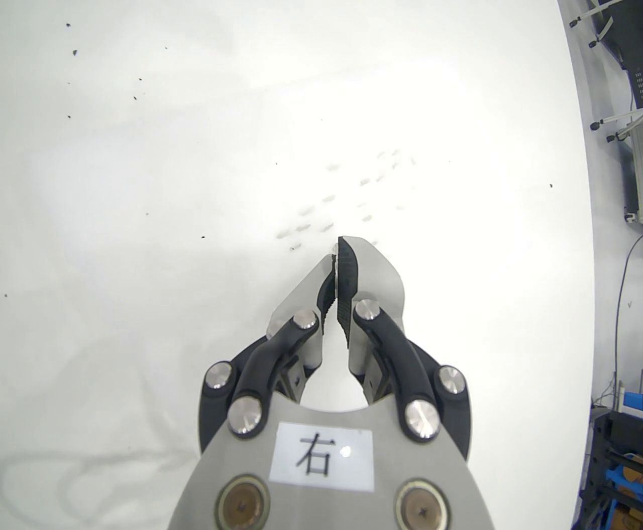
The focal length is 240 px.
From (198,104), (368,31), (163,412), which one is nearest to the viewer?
(163,412)

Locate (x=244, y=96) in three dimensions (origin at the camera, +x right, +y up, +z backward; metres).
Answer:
(-0.161, 0.307, -0.472)

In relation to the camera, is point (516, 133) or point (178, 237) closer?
point (178, 237)

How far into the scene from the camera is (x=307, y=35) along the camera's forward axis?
517 millimetres

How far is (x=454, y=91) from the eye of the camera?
0.595m

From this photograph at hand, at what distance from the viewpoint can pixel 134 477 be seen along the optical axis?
0.363 meters

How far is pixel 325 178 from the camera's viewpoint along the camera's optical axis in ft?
1.641

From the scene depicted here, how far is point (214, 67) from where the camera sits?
0.468m

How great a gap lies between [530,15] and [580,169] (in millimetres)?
530

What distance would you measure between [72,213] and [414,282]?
26.70 inches

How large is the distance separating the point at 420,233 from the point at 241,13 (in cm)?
63.3

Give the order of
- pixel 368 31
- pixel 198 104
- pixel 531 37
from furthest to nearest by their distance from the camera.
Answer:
pixel 531 37 > pixel 368 31 > pixel 198 104

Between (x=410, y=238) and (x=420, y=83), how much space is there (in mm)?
389

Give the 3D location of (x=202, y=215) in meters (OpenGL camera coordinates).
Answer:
(-0.226, 0.061, -0.437)

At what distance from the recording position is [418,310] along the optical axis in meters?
0.509

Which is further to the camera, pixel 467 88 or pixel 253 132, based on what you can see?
pixel 467 88

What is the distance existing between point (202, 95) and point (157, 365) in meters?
0.516

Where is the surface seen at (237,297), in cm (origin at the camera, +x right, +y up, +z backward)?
(-16.0, -9.3, -44.0)

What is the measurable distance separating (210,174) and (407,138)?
43.7 cm

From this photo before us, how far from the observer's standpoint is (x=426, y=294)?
1.697ft

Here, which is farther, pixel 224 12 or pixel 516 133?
pixel 516 133

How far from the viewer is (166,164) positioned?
16.96 inches

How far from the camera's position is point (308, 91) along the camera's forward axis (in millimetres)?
503
